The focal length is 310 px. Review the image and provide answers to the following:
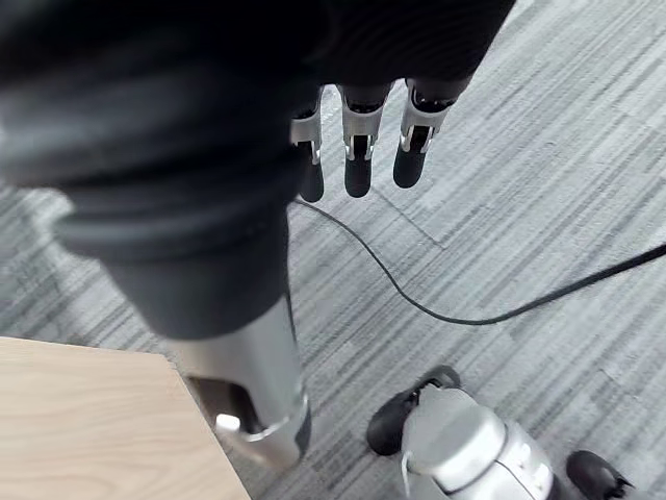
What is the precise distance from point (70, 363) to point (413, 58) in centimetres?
52.9

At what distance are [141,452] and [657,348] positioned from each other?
781 millimetres

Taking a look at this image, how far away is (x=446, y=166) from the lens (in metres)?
0.66

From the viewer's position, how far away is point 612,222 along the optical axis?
0.56 m

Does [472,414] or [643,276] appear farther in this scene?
[643,276]

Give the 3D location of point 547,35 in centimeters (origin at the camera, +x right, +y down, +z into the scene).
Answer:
(52.9, -53.4, 72.7)

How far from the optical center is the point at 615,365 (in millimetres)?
493

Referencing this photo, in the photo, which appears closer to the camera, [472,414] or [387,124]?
[472,414]

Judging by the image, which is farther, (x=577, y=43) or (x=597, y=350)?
(x=577, y=43)

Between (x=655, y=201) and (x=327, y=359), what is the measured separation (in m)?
0.67

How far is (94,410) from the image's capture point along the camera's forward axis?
1.295 feet

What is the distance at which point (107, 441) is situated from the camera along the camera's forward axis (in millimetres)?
376

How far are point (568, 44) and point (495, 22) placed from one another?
0.94m

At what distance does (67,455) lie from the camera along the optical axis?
0.32 metres

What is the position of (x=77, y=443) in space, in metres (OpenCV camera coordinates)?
(-0.271, 0.199, 0.343)

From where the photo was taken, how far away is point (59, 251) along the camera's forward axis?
797 mm

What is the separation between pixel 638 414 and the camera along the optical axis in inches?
18.33

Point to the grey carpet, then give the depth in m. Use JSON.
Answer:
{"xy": [498, 189], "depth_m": 0.621}
